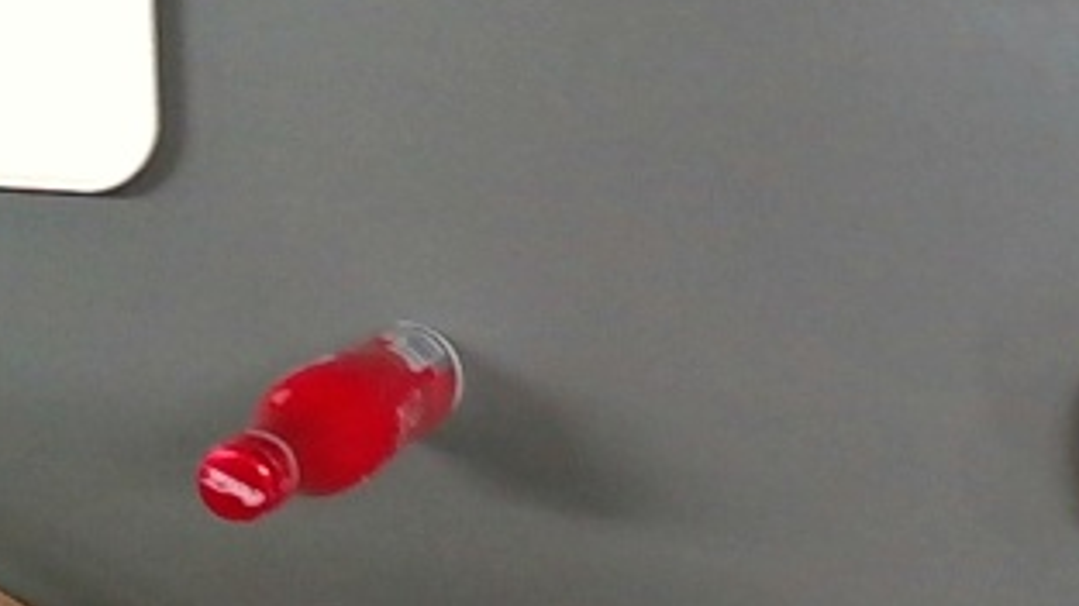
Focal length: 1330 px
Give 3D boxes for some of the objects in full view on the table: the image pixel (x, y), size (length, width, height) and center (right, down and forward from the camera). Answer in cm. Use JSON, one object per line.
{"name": "red bottle", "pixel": [329, 425], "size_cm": [4.5, 4.3, 18.6], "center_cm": [-7.1, 4.1, 54.8]}

